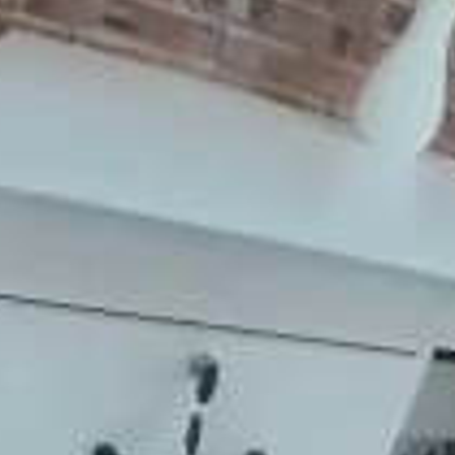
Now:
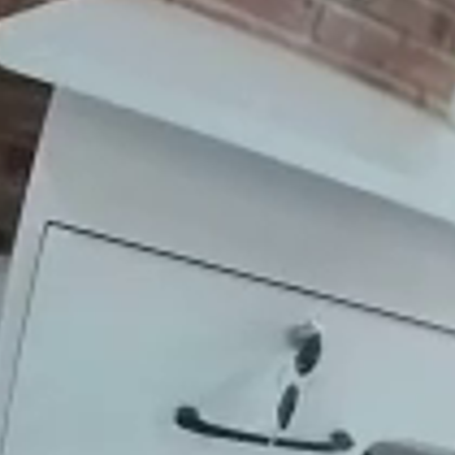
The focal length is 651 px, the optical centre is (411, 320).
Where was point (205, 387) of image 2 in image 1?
[118, 425]
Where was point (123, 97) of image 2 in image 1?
out of view
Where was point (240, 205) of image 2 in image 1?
[125, 253]
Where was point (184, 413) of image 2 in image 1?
[101, 451]
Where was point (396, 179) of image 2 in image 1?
[260, 216]
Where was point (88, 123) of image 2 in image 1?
out of view
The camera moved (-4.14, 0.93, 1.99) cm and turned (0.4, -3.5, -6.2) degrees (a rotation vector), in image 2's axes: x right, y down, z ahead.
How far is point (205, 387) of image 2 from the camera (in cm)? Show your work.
Match in image 1: (118, 425)
Lens distortion: too large to triangulate
Depth ≈ 36.5 cm
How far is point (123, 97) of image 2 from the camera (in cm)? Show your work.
Match in image 1: out of view, so can't triangulate
Depth ≈ 23.4 cm
